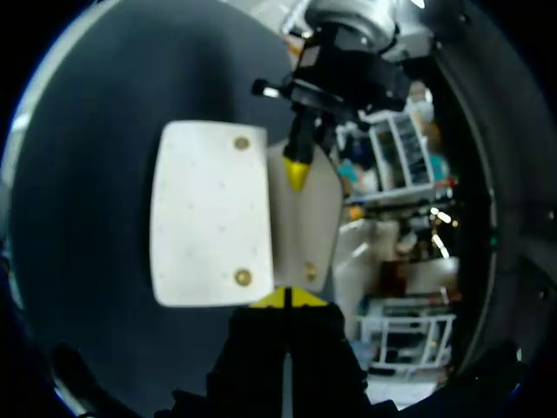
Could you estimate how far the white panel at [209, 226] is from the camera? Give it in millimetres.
around 177 millimetres
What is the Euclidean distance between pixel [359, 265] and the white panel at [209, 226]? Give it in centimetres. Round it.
around 368 centimetres
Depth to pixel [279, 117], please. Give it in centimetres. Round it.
around 43 centimetres
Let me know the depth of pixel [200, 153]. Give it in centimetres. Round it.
around 18 centimetres
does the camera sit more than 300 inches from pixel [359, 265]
no
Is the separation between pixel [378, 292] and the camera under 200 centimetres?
no
